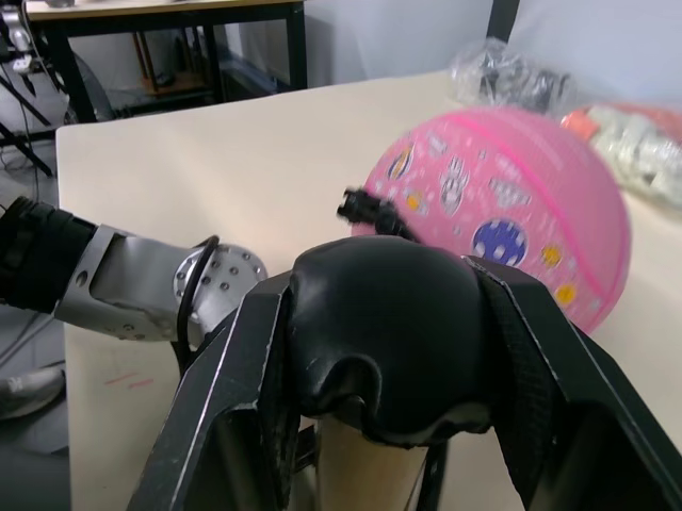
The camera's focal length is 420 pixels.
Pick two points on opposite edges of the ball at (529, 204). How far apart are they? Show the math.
Actual size ≈ 15.2 cm
Endpoints: (404, 136), (629, 258)
Size in the image = sqrt((629 - 404)^2 + (258 - 136)^2) = 256 px
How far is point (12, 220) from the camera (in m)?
0.221
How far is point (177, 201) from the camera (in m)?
0.493
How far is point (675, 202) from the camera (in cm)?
46.7
